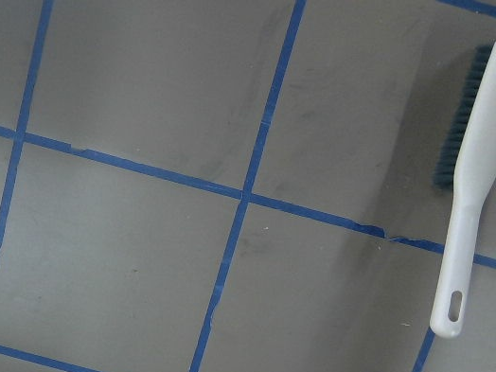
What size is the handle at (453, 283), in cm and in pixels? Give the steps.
True size ≈ 12.1 cm
Endpoints: (443, 336), (468, 206)
Size in the image = √((468 − 443)² + (336 − 206)²) = 132 px
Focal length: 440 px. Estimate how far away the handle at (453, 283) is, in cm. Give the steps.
Distance = focal length × true size ÷ size in the image = 440 × 12.1 ÷ 132 = 40.3 cm
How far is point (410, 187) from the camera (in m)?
0.457
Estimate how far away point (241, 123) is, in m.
0.452
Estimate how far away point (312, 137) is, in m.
0.453
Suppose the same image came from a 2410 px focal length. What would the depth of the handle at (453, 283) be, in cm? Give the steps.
Distance = focal length × true size ÷ size in the image = 2410 × 12.1 ÷ 132 = 220.9 cm
